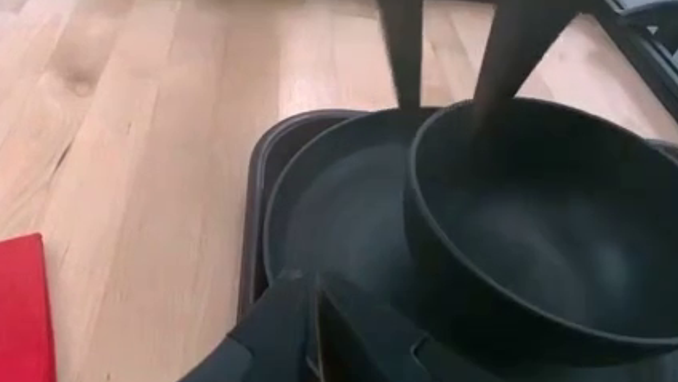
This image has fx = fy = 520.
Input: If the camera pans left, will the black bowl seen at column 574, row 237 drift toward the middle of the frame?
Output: no
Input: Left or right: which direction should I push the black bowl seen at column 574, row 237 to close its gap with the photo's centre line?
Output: left
